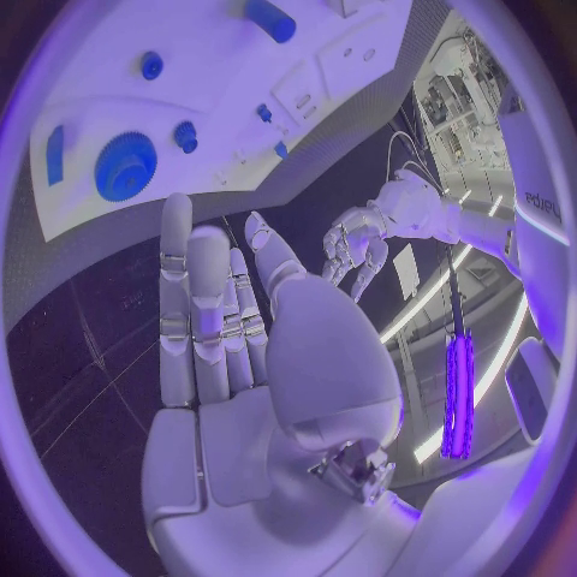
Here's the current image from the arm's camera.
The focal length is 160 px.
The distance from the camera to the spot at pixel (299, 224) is 103.9 cm.
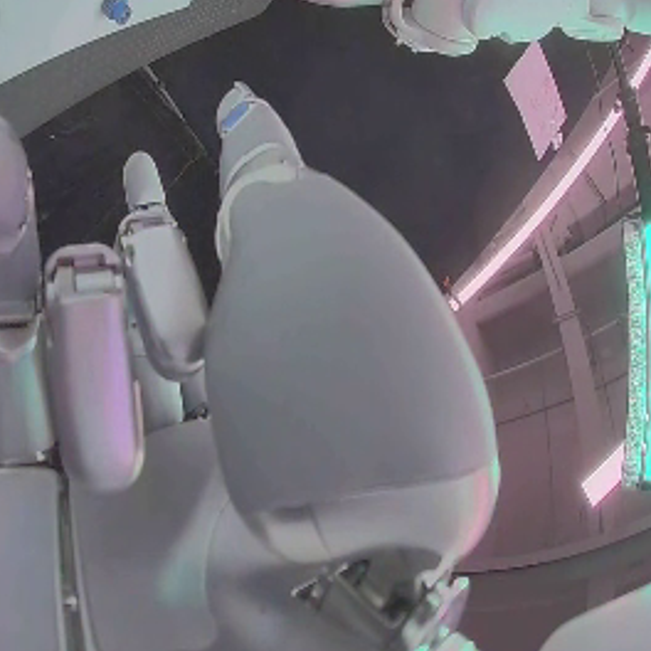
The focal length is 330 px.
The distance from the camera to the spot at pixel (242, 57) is 89.8 cm.
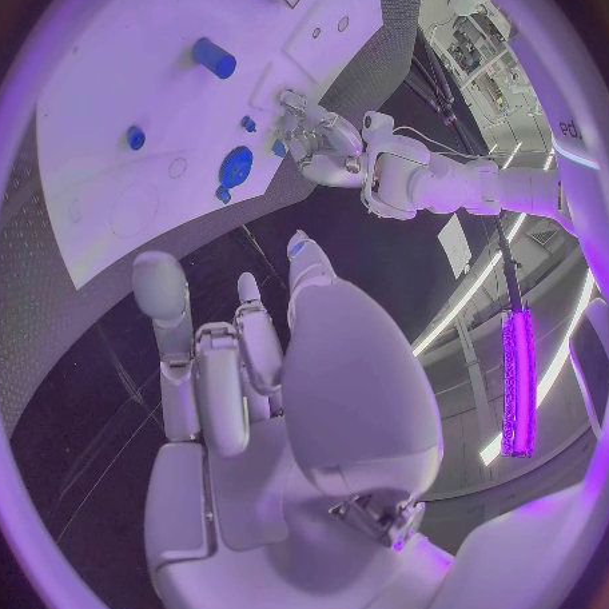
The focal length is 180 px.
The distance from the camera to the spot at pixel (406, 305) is 108.9 cm.
